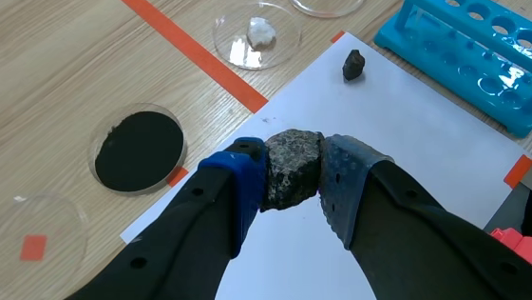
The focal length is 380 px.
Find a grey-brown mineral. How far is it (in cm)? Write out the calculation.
Pixel: (294, 159)
Edge pixels: (268, 169), (320, 172)
Apparent size = sqrt((320 - 268)^2 + (172 - 169)^2) = 52 px
Physical size ≈ 1.9 cm
Distance = focal length * physical size / apparent size = 380 * 1.9 / 52 = 13.9 cm
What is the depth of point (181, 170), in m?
0.33
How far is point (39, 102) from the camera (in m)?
0.37
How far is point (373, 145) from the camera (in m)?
0.33
